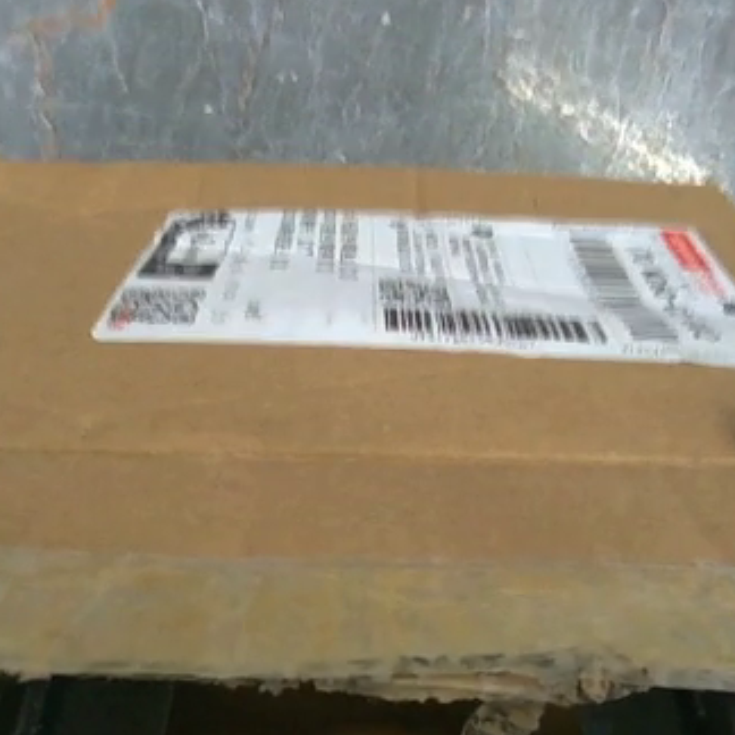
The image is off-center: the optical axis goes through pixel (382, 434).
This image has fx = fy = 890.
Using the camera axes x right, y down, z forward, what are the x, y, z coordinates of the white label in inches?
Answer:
[-1.1, -1.2, 6.8]
